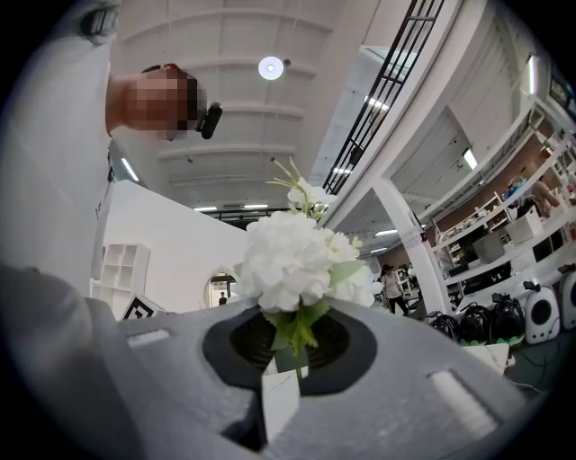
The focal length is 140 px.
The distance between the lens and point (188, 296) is 1.39 m.
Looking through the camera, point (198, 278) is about 1.53 m away.
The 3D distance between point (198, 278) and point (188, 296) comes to 0.27 m.
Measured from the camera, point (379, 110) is 1.67 m away.
